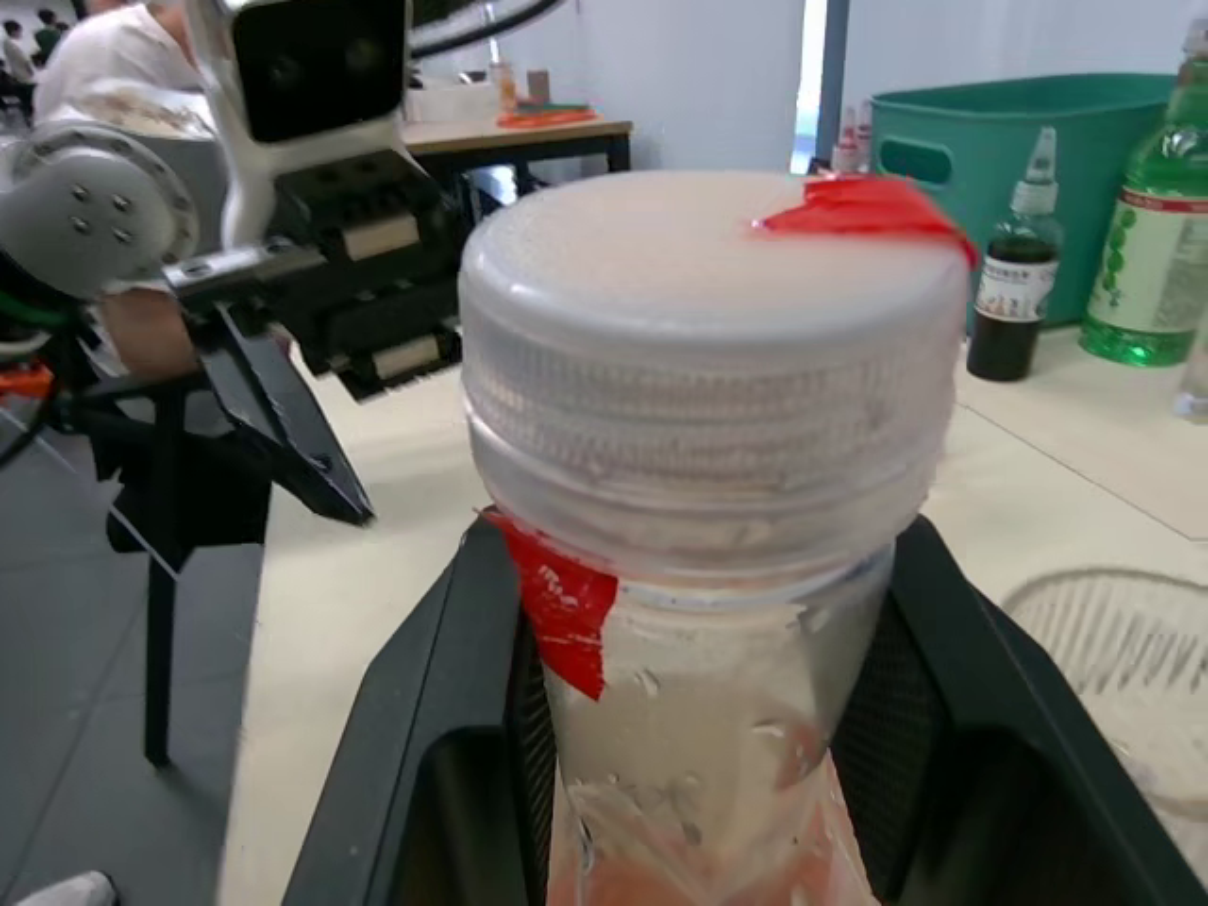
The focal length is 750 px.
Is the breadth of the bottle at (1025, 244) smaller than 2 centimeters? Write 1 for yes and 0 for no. 0
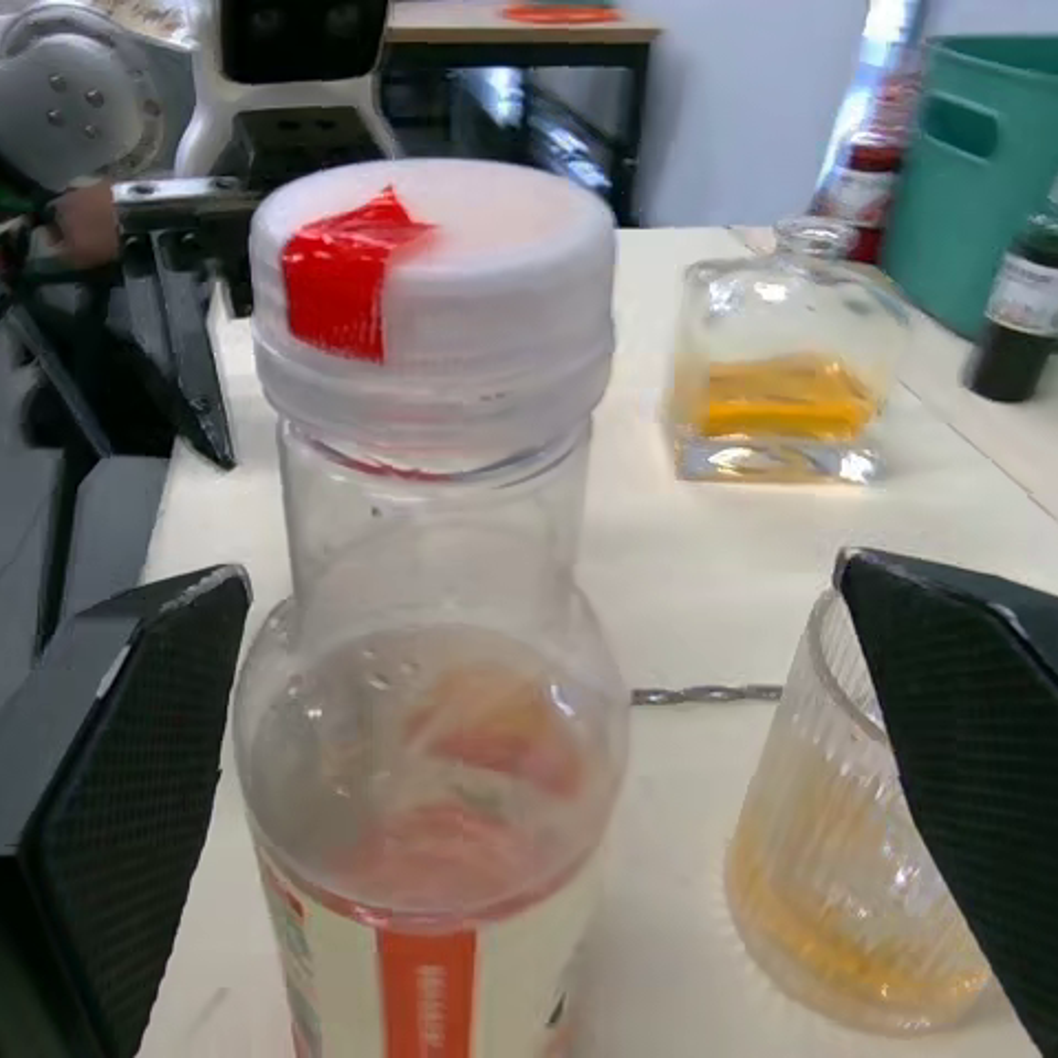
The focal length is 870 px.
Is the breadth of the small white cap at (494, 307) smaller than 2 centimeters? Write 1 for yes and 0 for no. 0
